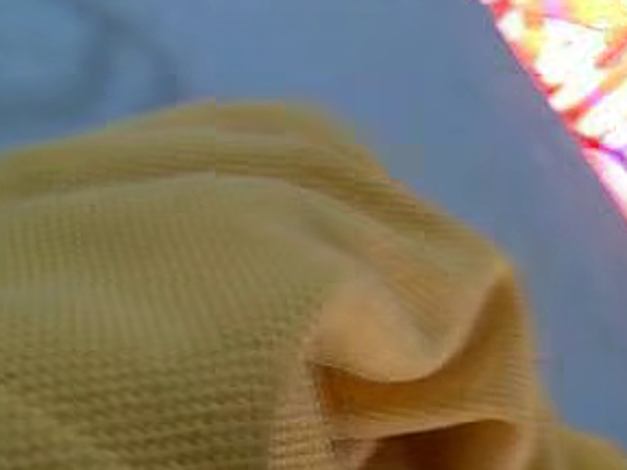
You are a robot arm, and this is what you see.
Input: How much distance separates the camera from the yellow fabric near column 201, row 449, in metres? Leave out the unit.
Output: 0.063
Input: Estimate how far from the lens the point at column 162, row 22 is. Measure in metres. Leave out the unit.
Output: 0.341
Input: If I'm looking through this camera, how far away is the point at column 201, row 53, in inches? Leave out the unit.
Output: 13.7
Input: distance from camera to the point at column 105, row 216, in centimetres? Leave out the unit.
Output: 8.2
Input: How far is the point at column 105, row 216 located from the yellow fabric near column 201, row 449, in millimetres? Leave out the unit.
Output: 28
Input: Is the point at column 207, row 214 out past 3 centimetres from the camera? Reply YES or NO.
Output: YES
